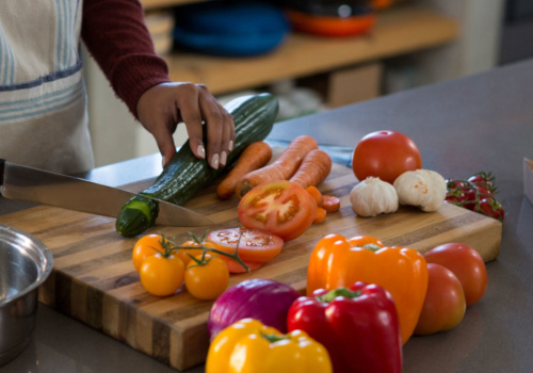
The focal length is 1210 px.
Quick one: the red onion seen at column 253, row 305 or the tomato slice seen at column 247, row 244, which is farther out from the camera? I think the tomato slice.
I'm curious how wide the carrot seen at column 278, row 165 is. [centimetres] I'd put it at 2.6 centimetres.
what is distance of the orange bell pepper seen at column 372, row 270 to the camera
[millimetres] Somewhere near 1008 millimetres.
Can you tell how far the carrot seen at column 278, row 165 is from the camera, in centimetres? About 137.4 centimetres from the camera.
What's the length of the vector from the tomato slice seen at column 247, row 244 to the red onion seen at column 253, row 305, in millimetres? That's roughly 164 millimetres.
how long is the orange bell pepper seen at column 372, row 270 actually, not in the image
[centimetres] Best guess, 10.0 centimetres.
